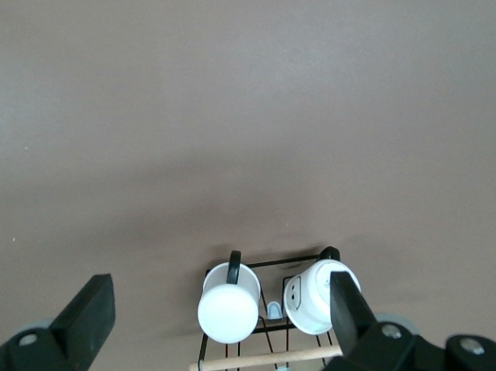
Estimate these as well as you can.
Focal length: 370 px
- fingers to the cup at (229, 305) forward along the gripper's pointing direction (cm): 33.5
